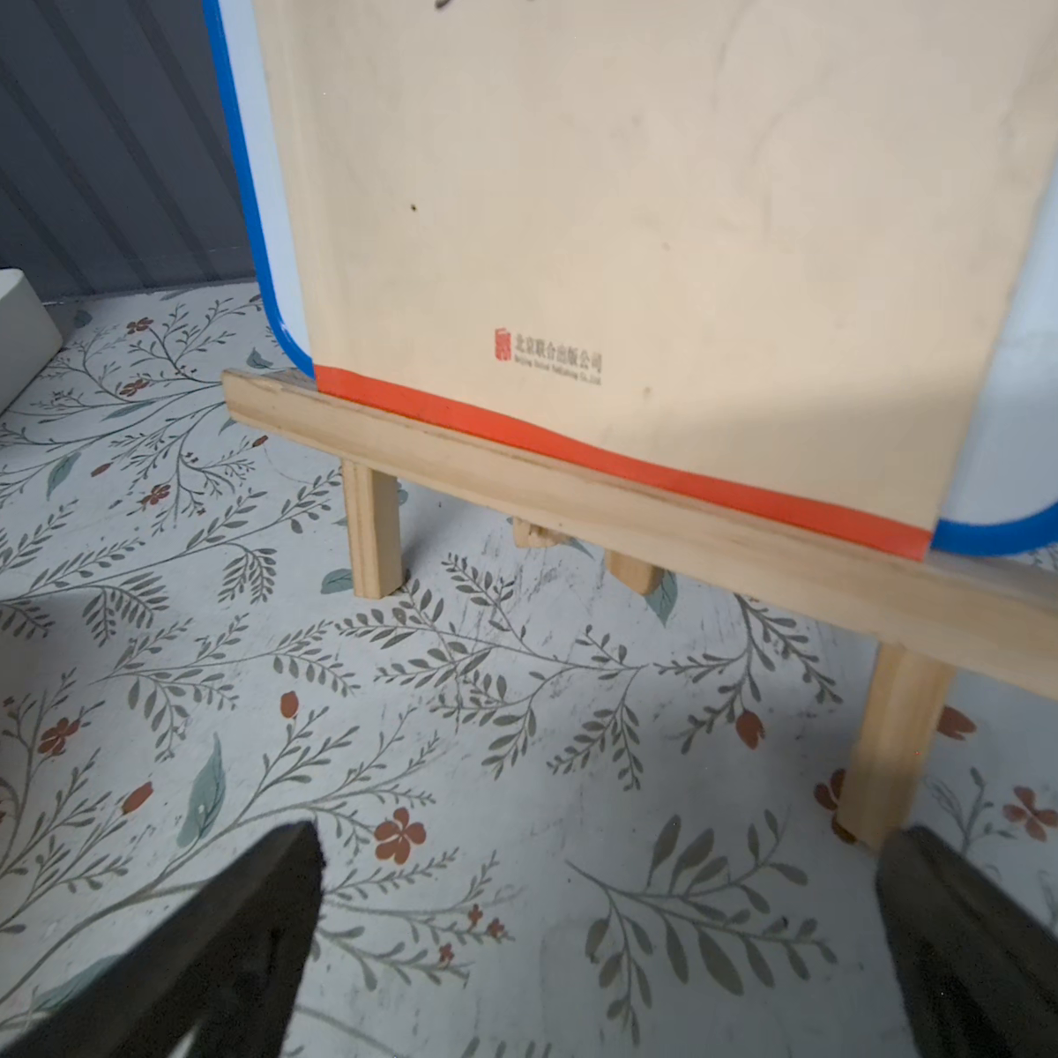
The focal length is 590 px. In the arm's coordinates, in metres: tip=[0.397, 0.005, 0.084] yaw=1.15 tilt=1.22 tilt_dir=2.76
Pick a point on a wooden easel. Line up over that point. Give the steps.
Wooden easel: pixel (699, 540)
Where the gripper would land: (645, 958)
Error right in the image ≈ 0.020 m
Error up in the image ≈ 0.053 m
Image right, in the arm's axes = (cos(yaw), sin(yaw)) = (cos(1.15), sin(1.15)) = (0.408, 0.913)
Image up, in the arm's axes = (-sin(yaw), cos(yaw)) = (-0.913, 0.408)
Move = error right × image right + error up × image up = 0.020 × (0.408, 0.913) + 0.053 × (-0.913, 0.408) = (-0.040, 0.040) m
Goal = tip + move = (0.397, 0.005) + (-0.040, 0.040) = (0.357, 0.045) m
Length of the move = √((-0.040)² + 0.040²) = 0.057 m
Lined up before moving (within 0.02 m)? 0.057 ≥ 0.02, so no
